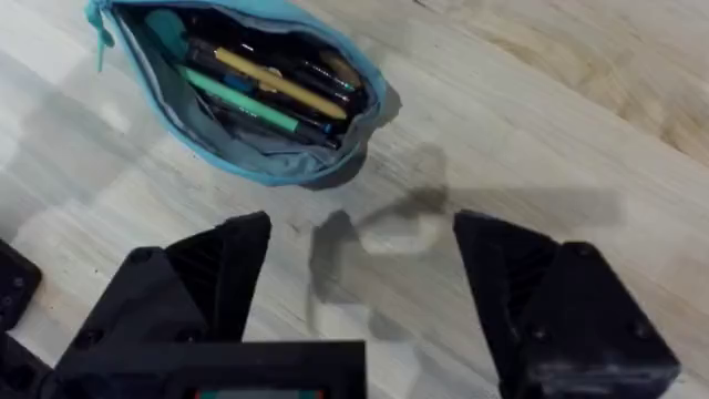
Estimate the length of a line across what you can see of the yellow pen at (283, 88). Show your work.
True span ~ 11.2 cm
Endpoints: (216, 54), (343, 118)
Span in pixels = sqrt((343 - 216)**2 + (118 - 54)**2) = 142 px
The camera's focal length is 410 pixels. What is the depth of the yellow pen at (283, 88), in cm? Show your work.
Distance from the camera = focal length * true span / span in pixels = 410 * 11.2 / 142 = 32.3 cm
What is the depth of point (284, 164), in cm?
27.2
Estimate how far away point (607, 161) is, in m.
0.308
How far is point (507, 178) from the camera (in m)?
0.318
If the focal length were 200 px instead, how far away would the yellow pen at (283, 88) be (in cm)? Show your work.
Distance from the camera = focal length * true span / span in pixels = 200 * 11.2 / 142 = 15.8 cm
